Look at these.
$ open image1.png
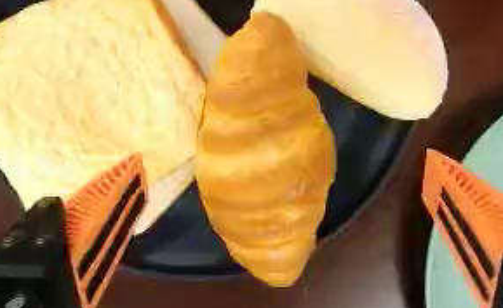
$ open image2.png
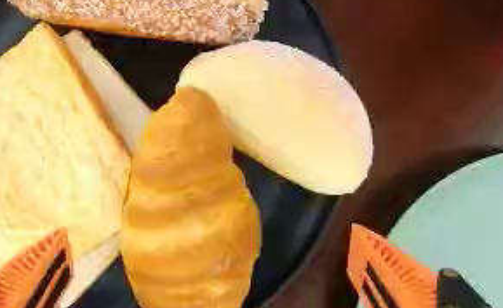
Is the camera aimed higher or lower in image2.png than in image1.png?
Higher
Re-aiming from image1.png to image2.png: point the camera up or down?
Up
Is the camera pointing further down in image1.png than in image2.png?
Yes
